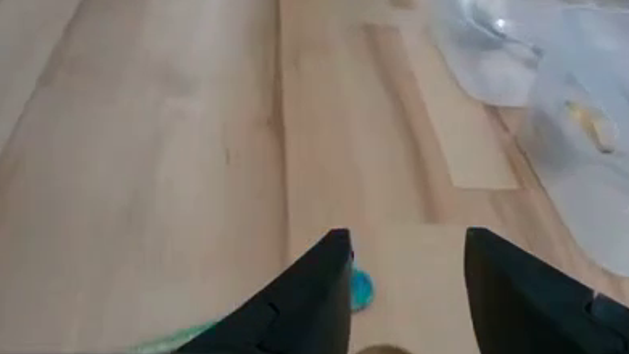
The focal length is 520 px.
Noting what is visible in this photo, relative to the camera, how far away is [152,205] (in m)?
0.260

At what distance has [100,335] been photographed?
0.697ft

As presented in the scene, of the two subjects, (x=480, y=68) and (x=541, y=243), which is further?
(x=480, y=68)

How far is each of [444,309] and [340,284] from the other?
16.9cm

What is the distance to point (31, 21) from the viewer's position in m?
0.354

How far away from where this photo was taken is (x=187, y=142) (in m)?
0.292

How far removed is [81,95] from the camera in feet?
1.014

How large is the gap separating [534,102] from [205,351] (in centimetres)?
30.7

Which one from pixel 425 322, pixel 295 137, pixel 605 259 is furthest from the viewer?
pixel 295 137

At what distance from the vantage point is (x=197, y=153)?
287 millimetres

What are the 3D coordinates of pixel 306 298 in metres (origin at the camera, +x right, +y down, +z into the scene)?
(-0.001, 0.017, 0.073)

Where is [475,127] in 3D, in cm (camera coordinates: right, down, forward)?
(10.5, -3.2, 33.0)

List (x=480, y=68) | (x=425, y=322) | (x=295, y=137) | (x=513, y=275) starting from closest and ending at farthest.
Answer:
1. (x=513, y=275)
2. (x=425, y=322)
3. (x=295, y=137)
4. (x=480, y=68)

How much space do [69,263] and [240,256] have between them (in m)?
0.070

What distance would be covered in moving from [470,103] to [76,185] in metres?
0.243

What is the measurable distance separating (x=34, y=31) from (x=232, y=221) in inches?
7.90

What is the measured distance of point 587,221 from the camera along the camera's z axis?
0.269 meters

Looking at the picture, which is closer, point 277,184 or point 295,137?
point 277,184

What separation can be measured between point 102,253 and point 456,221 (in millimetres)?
171

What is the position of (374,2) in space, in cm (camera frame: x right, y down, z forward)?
(5.1, -14.8, 43.5)

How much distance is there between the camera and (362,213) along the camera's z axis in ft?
0.885

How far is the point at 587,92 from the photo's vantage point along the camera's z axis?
268 millimetres
